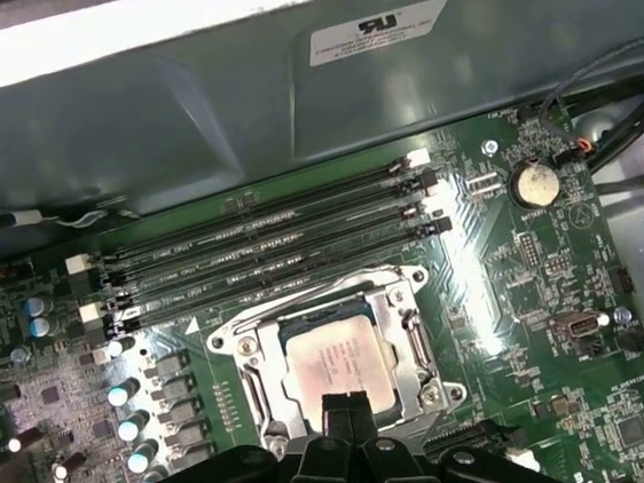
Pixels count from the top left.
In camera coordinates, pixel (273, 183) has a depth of 20.7 centimetres.
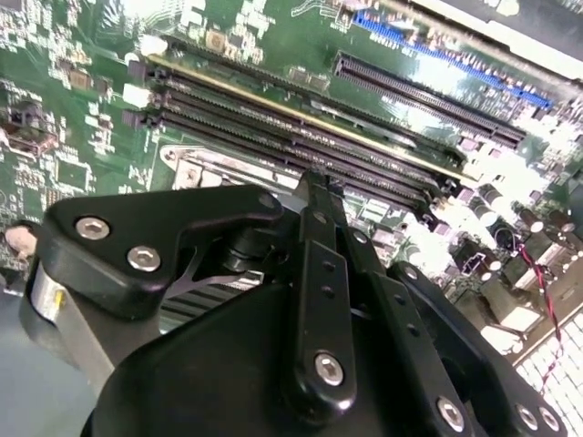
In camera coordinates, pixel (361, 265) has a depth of 10.7 centimetres.
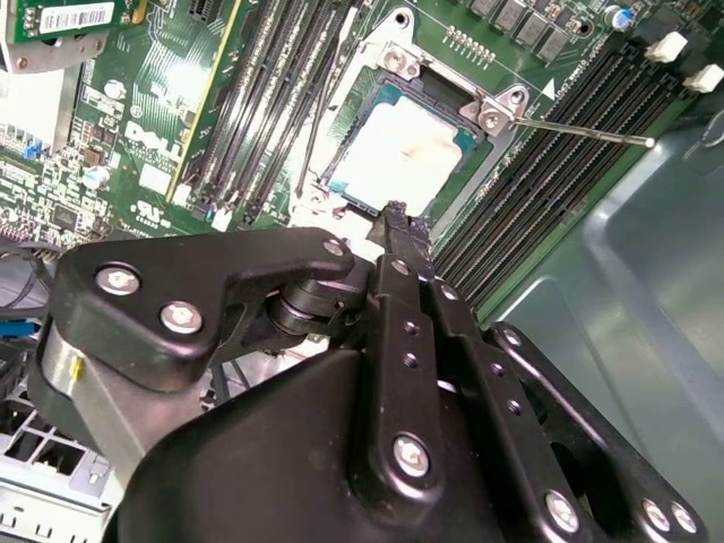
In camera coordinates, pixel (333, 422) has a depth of 7.0 centimetres.
